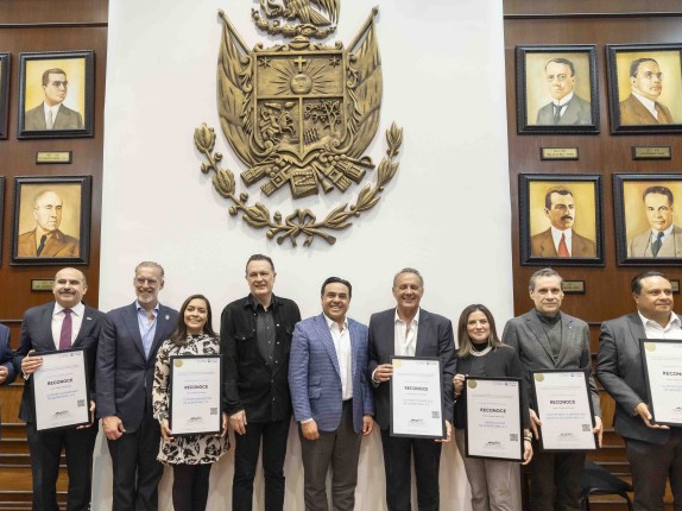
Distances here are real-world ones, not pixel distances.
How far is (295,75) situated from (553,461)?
10.1 ft

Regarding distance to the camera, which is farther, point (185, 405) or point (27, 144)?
point (27, 144)

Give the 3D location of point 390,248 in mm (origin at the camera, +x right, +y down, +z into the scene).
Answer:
(336, -41, 3638)

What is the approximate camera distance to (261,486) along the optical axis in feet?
11.0

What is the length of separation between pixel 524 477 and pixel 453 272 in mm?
1744

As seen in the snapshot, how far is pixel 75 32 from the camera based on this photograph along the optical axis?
4.44 meters

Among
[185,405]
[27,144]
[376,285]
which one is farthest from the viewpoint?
[27,144]

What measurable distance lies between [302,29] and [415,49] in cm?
84

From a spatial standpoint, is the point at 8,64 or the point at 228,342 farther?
the point at 8,64

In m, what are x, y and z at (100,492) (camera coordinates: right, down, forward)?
(-1.63, 1.60, 3.25)

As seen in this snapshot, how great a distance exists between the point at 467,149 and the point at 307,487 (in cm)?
253

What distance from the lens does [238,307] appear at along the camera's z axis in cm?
309

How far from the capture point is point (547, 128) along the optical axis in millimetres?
4515

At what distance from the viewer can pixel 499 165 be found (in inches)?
147

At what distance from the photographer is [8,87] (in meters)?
4.33

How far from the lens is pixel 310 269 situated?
359cm

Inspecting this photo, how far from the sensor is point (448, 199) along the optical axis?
12.2ft

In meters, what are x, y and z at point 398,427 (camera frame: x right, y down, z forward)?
(0.32, 0.99, 2.92)

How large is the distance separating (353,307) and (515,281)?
1.54 m

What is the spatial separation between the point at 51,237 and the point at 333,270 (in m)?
2.47

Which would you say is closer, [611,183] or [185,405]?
[185,405]

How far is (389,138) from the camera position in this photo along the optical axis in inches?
148

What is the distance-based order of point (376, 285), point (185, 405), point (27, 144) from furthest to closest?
point (27, 144) > point (376, 285) > point (185, 405)
